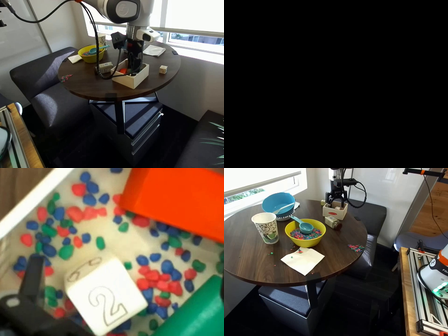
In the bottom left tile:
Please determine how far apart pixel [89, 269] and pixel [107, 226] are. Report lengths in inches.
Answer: 1.1 inches
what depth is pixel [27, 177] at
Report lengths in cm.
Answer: 18.0 centimetres
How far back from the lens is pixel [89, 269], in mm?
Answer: 175 millimetres
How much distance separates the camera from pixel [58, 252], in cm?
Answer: 19.0 centimetres
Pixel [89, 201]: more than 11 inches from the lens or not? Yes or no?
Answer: No
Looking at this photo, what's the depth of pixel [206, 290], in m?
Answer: 0.190 metres
